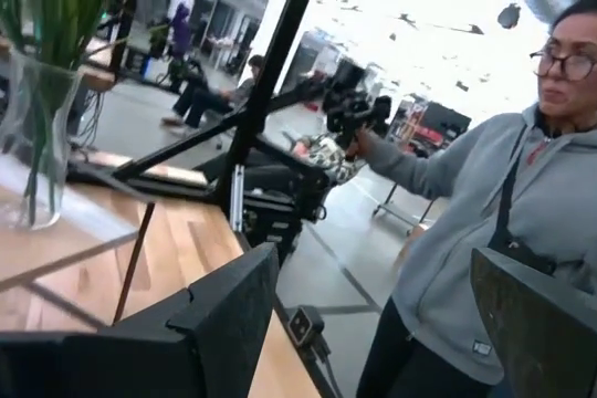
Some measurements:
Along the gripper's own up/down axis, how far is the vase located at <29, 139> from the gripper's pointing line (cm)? 0.2 centimetres up.
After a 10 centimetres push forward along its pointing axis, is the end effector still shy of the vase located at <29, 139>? Yes.
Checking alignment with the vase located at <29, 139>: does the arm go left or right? Left.
